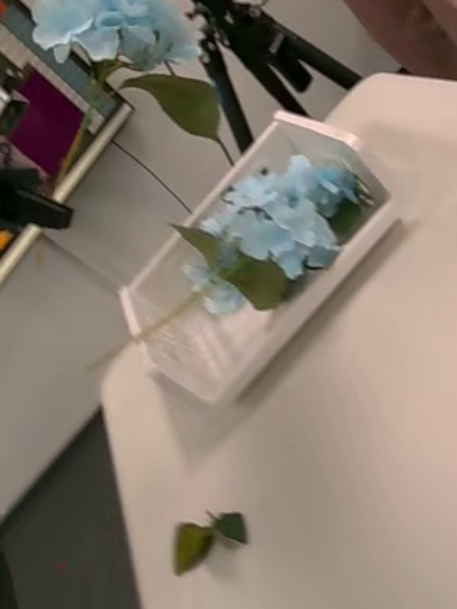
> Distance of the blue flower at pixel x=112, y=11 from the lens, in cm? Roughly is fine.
49 centimeters
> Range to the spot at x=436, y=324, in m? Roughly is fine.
0.59 meters
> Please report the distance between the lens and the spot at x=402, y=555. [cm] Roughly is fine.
49 centimeters
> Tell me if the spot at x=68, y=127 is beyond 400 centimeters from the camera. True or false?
False
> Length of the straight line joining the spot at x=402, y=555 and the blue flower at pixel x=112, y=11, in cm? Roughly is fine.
50 centimeters
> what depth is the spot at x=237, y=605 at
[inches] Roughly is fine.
23 inches
